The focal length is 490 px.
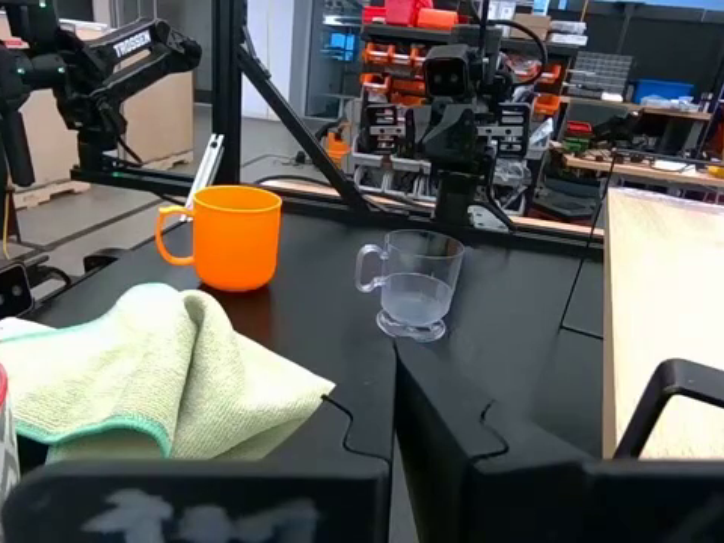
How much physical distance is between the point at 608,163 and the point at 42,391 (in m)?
2.350

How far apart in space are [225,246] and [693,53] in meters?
4.325

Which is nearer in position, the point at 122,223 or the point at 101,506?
the point at 101,506

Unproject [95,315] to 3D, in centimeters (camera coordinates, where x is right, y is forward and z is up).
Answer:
(-23.7, 42.3, -4.0)

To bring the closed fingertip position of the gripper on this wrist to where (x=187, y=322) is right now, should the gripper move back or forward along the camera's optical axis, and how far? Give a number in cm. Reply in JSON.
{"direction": "forward", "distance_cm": 18.2}

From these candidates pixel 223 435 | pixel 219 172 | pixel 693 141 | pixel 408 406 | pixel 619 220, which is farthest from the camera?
pixel 693 141

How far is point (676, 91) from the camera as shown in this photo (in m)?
3.642

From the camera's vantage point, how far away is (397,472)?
301mm

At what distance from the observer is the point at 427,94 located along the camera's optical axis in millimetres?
554

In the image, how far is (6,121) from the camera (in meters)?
0.571

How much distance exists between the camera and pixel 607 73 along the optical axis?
3628 millimetres

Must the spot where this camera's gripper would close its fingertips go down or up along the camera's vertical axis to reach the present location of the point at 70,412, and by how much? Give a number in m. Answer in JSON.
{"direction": "down", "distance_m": 0.062}

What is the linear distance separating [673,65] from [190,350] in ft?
14.431

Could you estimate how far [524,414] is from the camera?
37.2 cm

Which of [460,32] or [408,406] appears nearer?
[408,406]

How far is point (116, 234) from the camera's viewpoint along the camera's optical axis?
2.832 metres

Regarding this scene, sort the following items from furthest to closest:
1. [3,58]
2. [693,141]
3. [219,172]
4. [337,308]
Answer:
1. [693,141]
2. [219,172]
3. [3,58]
4. [337,308]

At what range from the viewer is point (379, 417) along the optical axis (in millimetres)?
68

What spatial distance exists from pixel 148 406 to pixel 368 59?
7.566ft

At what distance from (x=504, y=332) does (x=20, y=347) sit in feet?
1.358

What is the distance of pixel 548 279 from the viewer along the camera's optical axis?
0.632 m

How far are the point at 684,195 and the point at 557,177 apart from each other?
0.525 meters

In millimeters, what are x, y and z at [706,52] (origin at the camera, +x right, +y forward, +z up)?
(2480, 3598, 1581)

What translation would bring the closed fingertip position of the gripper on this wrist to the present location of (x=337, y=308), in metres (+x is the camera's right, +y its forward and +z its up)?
(-0.032, 0.380, -0.018)

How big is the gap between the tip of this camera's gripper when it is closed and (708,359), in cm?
14.3

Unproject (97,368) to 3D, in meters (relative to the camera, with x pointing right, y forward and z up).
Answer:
(-0.167, 0.300, -0.061)
